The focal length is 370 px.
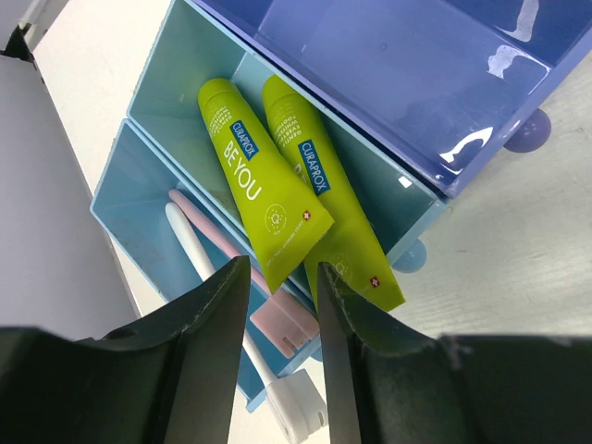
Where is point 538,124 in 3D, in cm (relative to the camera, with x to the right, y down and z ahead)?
(9.9, -4.1, 14.5)

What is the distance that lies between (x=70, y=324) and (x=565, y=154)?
0.410m

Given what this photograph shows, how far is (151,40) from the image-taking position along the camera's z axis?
290 mm

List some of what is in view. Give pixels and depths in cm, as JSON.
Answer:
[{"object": "pale blue bin", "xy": [157, 83], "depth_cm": 20.8}, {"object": "purple-blue box", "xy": [398, 74], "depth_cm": 20.2}, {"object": "pink toothbrush", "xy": [215, 239], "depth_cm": 22.7}, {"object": "white toothbrush", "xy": [190, 245], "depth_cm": 24.2}]

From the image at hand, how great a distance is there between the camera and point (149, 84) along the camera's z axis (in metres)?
0.204

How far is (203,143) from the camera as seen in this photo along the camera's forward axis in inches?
9.07

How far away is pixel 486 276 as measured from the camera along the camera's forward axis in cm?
20.0

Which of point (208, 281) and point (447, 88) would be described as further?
point (447, 88)

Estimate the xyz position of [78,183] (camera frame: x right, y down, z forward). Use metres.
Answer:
(-0.248, -0.049, 0.414)

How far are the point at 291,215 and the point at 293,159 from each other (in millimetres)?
34

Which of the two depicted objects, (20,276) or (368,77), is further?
(20,276)

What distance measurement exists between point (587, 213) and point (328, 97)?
0.139m

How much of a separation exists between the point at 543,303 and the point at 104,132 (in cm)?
36.2

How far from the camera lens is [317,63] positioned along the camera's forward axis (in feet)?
0.727

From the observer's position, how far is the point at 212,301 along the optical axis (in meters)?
0.097

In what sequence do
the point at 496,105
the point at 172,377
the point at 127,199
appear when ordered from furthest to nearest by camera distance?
1. the point at 127,199
2. the point at 496,105
3. the point at 172,377

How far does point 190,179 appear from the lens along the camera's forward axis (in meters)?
0.195

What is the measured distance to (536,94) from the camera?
113 mm
